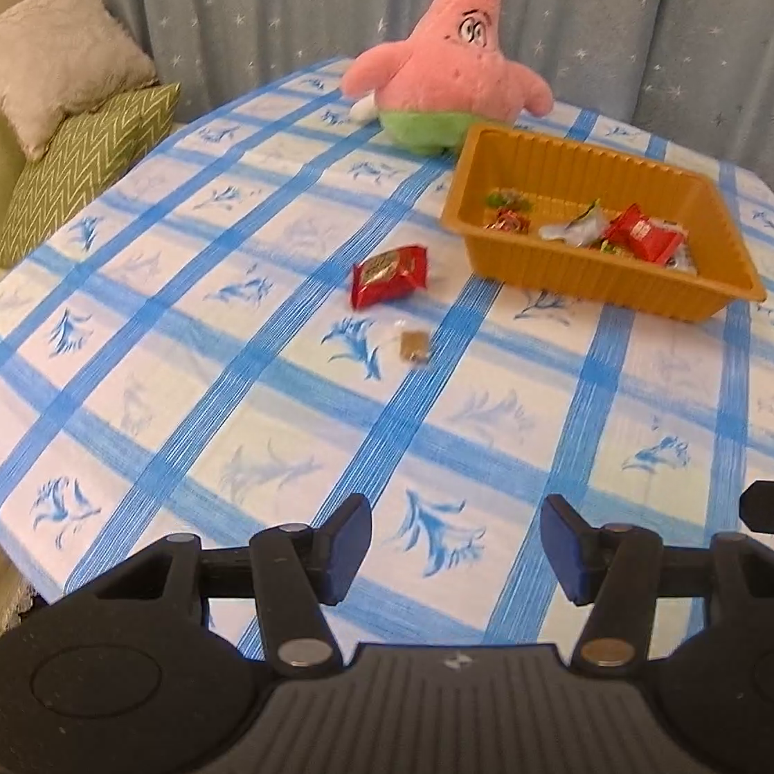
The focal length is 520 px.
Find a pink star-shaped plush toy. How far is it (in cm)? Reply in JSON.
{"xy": [442, 79], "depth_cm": 47.6}
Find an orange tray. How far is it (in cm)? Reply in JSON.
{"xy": [557, 173], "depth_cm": 51.6}
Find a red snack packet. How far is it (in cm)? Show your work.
Location: (395, 273)
Opposite edges: (351, 286), (426, 265)
Size in pixels = √((426 − 351)² + (286 − 265)²) = 78 px
Real size ≈ 6.2 cm
Distance from the camera = focal length × real size / size in pixels = 520 × 6.2 / 78 = 41.3 cm
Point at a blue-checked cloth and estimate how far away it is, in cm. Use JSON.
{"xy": [176, 367], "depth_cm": 35.0}
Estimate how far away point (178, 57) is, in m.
0.952
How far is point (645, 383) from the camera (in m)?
0.389
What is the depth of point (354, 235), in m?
0.466
